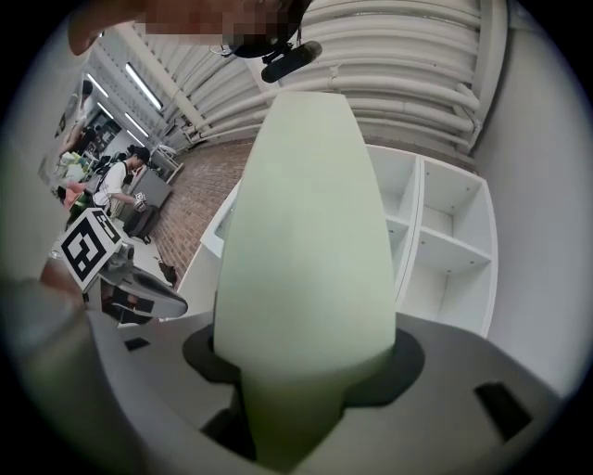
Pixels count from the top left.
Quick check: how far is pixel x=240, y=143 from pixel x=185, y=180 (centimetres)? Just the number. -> 107.0
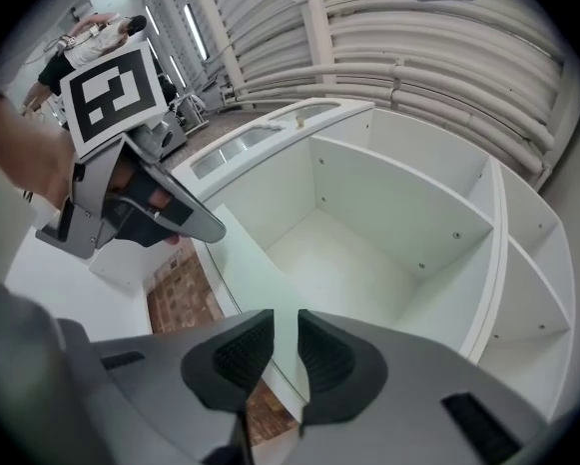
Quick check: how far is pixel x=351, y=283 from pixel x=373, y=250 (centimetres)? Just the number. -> 11.1
